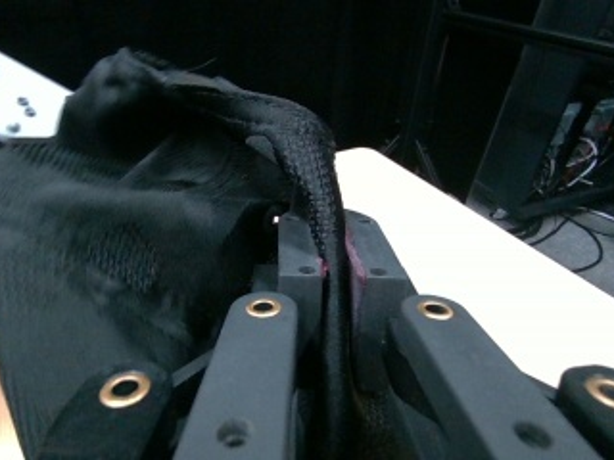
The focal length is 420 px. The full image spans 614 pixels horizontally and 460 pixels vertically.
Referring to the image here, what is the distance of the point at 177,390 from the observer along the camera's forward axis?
0.200ft

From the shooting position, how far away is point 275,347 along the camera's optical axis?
63 millimetres

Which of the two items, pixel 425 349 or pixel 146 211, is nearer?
pixel 425 349

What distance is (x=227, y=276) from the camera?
0.340ft

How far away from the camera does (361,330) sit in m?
0.083

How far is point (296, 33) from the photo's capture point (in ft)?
3.247

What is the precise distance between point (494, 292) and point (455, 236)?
99 mm

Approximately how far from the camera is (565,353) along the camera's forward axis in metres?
0.388

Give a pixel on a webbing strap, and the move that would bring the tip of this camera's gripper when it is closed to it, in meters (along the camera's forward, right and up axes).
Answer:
(317,181), offset (-0.018, -0.002, 0.017)

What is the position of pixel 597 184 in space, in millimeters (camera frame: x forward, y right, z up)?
(1649, 1125, 175)

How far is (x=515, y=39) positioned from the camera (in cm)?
91.1

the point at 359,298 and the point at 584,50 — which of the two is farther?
the point at 584,50

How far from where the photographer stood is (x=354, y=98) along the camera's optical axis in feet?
3.874

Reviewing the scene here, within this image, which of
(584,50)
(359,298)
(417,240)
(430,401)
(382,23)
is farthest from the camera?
(382,23)

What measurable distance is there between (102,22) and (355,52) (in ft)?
2.042

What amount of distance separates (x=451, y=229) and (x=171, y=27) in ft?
2.234

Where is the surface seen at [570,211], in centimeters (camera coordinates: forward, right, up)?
(172.7, 107.0, 7.4)

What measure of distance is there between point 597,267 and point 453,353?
1.691 meters
